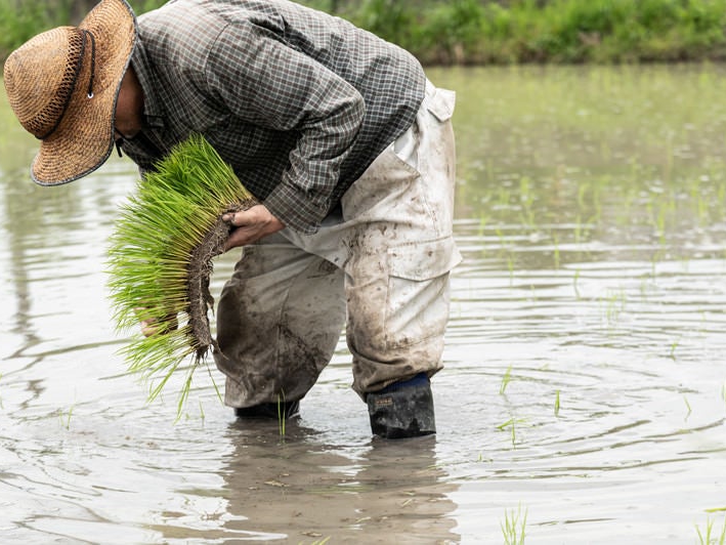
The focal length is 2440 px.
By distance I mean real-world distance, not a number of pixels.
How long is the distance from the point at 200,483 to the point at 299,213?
817 millimetres

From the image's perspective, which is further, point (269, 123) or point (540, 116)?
point (540, 116)

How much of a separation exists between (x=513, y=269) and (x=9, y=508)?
581 cm

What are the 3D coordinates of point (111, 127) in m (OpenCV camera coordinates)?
(-0.67, -0.39, 6.51)

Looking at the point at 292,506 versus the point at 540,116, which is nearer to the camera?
the point at 292,506

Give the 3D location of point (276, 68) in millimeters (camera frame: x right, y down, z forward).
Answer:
(-226, -537, 6418)

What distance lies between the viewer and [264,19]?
656cm

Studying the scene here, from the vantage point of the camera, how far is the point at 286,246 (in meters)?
7.81

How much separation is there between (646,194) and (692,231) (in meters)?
2.37

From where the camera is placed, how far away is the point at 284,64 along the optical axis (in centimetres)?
643

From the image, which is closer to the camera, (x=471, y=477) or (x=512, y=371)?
(x=471, y=477)

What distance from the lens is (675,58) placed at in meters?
35.1

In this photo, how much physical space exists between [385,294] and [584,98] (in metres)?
19.8

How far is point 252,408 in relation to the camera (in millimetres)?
8262

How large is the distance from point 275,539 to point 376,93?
5.13ft

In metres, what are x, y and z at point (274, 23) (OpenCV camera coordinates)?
(-0.24, -0.68, 6.62)

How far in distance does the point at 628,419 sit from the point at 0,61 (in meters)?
31.1

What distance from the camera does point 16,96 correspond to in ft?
21.9

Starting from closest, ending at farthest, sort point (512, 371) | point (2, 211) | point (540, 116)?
point (512, 371) → point (2, 211) → point (540, 116)

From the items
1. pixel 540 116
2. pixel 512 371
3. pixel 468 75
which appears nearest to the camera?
pixel 512 371

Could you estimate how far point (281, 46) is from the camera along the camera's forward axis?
6.47m

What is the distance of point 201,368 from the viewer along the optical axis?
950 centimetres

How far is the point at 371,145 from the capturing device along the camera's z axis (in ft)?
23.1
